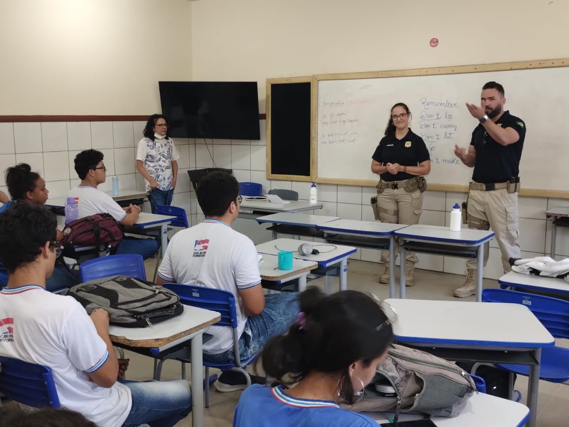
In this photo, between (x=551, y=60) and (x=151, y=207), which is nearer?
(x=551, y=60)

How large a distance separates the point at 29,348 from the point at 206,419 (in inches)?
55.2

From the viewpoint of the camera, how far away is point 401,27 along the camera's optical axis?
19.3 ft

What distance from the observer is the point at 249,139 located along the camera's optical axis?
7.01 metres

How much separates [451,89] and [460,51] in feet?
1.18

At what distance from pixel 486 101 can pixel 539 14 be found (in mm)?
1184

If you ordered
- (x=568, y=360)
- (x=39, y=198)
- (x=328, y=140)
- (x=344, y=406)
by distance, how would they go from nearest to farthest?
(x=344, y=406)
(x=568, y=360)
(x=39, y=198)
(x=328, y=140)

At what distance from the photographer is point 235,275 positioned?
2659mm

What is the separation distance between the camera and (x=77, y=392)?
1848 millimetres

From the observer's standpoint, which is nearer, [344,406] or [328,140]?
[344,406]

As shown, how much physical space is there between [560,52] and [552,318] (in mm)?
3331

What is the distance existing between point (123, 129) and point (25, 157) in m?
1.32

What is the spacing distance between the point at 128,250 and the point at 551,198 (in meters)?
3.70

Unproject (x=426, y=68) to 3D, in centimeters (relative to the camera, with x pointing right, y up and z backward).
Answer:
(138, 141, -572)

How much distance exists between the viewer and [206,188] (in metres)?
2.76

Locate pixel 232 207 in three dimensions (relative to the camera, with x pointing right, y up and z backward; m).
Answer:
(-0.26, 0.03, -2.80)

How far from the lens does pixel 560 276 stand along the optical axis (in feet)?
9.93

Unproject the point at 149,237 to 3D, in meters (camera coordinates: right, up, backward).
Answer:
(-1.17, -0.21, -4.91)

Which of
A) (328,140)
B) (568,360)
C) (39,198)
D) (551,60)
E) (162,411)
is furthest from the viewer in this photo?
(328,140)

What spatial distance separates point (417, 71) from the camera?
5.77 metres

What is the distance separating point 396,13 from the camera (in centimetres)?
590

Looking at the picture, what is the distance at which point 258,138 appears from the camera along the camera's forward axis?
6881mm

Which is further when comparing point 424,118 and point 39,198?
point 424,118
